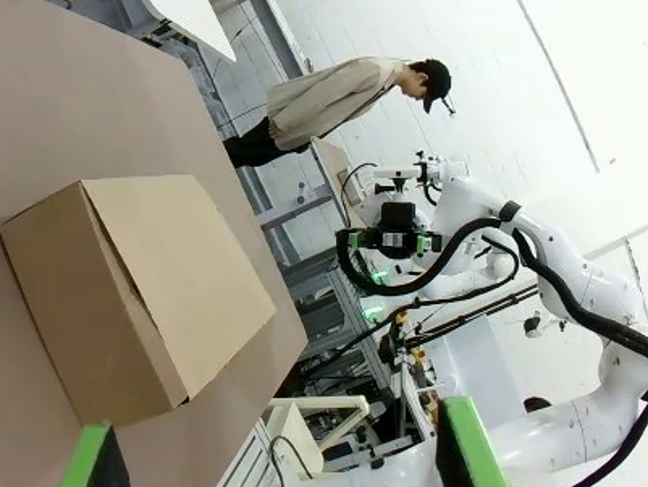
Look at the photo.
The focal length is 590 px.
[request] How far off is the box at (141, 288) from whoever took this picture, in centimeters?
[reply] Its depth is about 41.9 centimeters.
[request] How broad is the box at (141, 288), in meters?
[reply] That'd be about 0.177 meters.
